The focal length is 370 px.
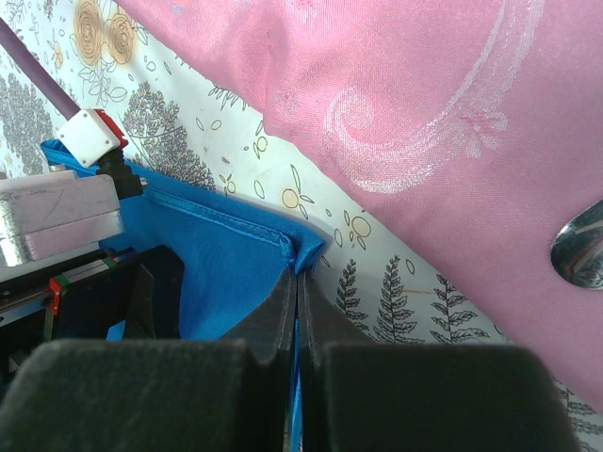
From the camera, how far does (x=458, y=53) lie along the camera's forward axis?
96 mm

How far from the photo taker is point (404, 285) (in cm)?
12.7

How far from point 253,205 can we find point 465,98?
97 mm

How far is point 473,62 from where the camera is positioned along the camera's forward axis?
9.5 centimetres

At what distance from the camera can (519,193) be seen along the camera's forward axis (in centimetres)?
9.6

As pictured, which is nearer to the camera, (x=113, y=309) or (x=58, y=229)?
(x=58, y=229)

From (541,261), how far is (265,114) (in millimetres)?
98

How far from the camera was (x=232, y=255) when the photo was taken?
17.7 centimetres

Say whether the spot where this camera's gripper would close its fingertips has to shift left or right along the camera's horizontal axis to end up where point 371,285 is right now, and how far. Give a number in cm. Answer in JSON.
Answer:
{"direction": "right", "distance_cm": 2.7}

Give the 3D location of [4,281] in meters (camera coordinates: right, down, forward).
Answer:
(-0.123, 0.021, 0.151)

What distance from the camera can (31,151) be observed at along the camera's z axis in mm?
332

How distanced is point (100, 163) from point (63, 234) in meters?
0.034

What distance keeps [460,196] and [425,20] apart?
48mm

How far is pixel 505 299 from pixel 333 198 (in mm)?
66

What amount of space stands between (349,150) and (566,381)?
88 millimetres

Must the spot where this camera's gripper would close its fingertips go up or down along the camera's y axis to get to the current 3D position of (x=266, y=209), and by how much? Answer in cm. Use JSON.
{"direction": "up", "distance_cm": 2.8}

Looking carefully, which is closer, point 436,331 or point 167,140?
point 436,331

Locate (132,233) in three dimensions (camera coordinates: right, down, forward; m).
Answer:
(-0.107, 0.002, 0.232)

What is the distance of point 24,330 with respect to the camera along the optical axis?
0.173 metres

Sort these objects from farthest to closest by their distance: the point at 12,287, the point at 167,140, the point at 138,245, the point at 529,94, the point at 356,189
the point at 138,245
the point at 167,140
the point at 12,287
the point at 356,189
the point at 529,94

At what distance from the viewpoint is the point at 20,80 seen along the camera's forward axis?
31.6 cm

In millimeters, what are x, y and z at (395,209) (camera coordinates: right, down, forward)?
(29, -6, 114)

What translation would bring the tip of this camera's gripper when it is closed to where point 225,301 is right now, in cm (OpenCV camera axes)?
(-3.7, 1.7, 3.8)

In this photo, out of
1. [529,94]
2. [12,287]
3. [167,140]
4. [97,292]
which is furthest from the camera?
[167,140]

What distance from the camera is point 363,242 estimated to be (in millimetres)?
134

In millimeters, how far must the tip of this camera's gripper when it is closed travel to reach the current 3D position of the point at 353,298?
24
